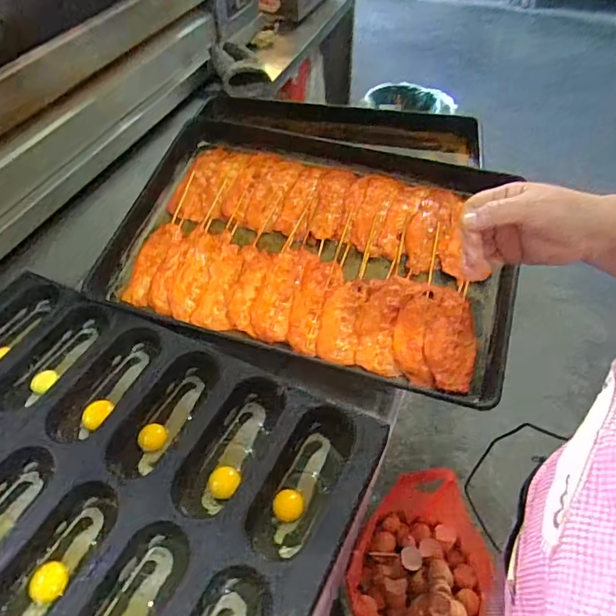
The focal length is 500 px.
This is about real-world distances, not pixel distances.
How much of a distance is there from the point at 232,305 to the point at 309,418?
236 millimetres

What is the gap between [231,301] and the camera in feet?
2.469

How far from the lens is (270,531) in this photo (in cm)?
54.4

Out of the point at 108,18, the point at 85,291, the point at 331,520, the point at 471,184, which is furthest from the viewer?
the point at 108,18

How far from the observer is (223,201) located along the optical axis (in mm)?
847

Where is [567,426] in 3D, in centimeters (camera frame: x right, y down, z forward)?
(77.5, 35.3, 147.7)

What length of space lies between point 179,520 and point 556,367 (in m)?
1.357

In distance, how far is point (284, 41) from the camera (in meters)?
1.600

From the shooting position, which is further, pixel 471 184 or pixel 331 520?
pixel 471 184

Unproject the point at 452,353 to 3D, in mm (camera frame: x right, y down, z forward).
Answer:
(200, 64, 688)

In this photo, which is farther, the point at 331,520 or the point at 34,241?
the point at 34,241

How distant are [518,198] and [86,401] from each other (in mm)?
566

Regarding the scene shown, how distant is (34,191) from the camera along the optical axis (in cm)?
101.1

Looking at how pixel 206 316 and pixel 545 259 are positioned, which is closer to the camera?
pixel 545 259

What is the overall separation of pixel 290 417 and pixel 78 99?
84.2 cm

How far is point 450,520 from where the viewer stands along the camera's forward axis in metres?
1.012

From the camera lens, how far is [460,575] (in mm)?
943

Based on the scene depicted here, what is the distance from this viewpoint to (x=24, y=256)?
102.7 centimetres

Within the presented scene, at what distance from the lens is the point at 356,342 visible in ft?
2.317

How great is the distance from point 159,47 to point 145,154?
0.938 ft

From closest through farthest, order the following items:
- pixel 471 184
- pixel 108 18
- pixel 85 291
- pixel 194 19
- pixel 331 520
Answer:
1. pixel 331 520
2. pixel 85 291
3. pixel 471 184
4. pixel 108 18
5. pixel 194 19

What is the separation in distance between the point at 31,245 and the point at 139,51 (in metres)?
0.535

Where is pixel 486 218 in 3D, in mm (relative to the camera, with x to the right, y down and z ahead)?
(152, -76, 421)
